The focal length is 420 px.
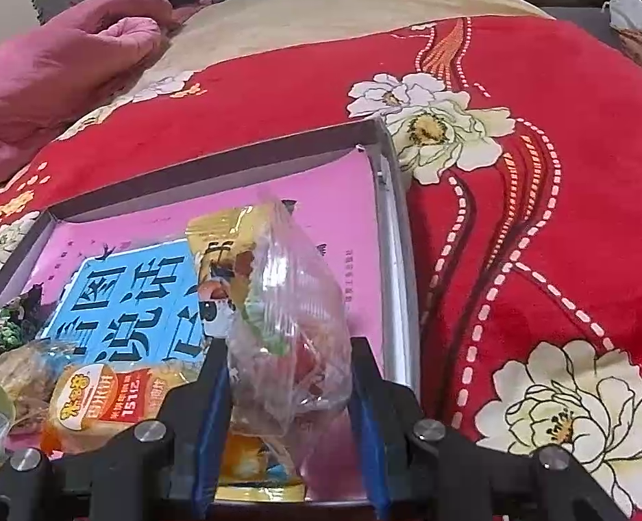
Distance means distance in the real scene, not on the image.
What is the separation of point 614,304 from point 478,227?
0.08m

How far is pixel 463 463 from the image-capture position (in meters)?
0.07

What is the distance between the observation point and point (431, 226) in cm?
21.6

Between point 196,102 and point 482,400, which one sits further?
point 196,102

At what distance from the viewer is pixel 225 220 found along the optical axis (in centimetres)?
16.5

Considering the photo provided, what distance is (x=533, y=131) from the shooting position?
247 millimetres

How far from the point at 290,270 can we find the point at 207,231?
6.1 cm

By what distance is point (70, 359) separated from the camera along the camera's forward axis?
0.21m

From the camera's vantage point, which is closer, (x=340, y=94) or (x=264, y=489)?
(x=264, y=489)

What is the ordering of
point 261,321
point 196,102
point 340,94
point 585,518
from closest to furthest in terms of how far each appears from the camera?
point 585,518 → point 261,321 → point 340,94 → point 196,102

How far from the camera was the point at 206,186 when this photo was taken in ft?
0.99

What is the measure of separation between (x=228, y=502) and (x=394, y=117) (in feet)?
0.96

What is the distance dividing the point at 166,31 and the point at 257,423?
4.932 feet

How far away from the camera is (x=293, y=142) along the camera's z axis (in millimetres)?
278

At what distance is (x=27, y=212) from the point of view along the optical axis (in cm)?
38.9

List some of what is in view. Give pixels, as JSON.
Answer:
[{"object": "tray", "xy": [399, 270]}]

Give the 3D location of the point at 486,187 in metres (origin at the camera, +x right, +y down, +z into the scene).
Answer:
(0.094, -0.040, 0.221)

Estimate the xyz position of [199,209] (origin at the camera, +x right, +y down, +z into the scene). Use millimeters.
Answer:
(-87, -37, 294)
